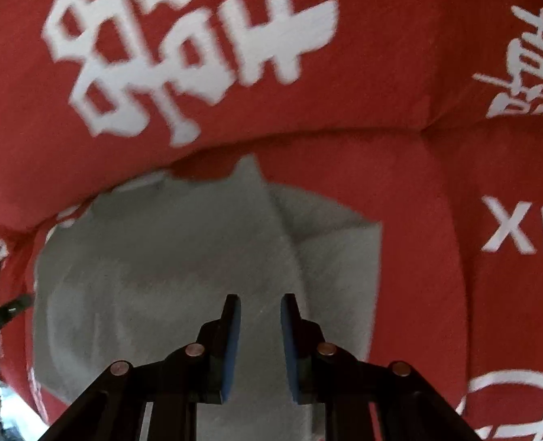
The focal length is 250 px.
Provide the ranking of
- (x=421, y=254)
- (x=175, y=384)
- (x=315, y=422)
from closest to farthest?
1. (x=175, y=384)
2. (x=315, y=422)
3. (x=421, y=254)

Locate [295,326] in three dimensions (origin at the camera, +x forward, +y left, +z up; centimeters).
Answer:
(9.3, -1.0, -4.2)

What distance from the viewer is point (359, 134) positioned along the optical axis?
0.234m

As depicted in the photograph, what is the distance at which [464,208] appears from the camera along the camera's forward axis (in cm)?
18.6

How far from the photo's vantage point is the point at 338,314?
6.43 inches

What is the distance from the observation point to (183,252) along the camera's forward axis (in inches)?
8.67

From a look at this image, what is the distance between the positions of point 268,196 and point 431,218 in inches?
5.92

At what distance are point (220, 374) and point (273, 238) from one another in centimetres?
13.6

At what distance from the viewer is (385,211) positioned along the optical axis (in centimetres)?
19.9

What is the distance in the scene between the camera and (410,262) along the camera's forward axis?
0.597 ft

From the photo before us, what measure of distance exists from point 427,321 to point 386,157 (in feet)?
0.503

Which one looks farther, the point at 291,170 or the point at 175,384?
the point at 291,170

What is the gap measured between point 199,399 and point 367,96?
0.830ft

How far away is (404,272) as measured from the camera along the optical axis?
0.591 feet

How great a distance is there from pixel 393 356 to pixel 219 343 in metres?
0.154

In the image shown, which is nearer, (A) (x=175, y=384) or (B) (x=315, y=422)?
(A) (x=175, y=384)

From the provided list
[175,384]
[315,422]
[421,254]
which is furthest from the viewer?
[421,254]

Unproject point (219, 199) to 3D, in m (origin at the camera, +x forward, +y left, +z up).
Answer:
(0.231, 0.049, 0.020)

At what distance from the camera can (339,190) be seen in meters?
0.212

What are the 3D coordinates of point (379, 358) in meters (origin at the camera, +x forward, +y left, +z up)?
(0.161, -0.087, -0.107)

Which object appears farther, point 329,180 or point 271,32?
point 329,180

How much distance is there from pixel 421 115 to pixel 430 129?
0.020 m

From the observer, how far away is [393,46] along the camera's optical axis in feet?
0.501
